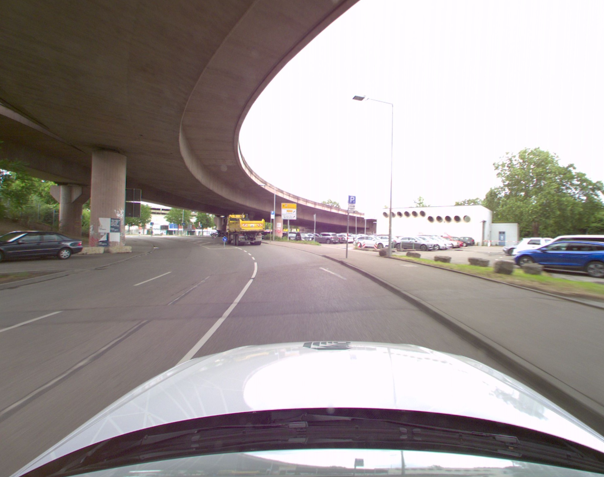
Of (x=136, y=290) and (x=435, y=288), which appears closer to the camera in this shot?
(x=435, y=288)

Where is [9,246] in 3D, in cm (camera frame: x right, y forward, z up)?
(-1291, 1395, -34)

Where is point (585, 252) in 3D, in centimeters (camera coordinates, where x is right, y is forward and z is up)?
(1303, 1244, -63)

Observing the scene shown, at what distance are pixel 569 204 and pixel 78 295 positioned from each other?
6171cm

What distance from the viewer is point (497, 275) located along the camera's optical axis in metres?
8.05

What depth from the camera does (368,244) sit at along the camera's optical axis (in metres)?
33.0

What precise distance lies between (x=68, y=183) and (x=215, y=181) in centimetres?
1620

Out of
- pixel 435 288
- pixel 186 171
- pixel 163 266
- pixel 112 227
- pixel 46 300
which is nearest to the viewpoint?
pixel 435 288

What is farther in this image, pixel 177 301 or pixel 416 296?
pixel 177 301

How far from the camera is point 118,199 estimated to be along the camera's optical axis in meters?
21.8

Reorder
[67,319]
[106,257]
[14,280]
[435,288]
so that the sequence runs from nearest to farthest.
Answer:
[67,319], [435,288], [14,280], [106,257]

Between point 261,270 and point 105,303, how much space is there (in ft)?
19.0

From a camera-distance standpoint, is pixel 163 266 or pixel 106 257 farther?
pixel 106 257

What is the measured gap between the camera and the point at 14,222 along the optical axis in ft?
101

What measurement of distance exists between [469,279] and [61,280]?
13.5 metres

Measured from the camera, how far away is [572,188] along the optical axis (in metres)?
46.8

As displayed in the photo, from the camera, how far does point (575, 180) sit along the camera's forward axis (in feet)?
152

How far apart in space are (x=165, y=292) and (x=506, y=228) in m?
62.3

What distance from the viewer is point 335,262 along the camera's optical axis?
14295 mm

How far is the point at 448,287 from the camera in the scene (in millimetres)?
6881

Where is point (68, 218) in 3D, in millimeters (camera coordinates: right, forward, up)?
(-26705, 35595, 2333)

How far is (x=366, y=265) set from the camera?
11.6 meters

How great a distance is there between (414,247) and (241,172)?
68.7ft
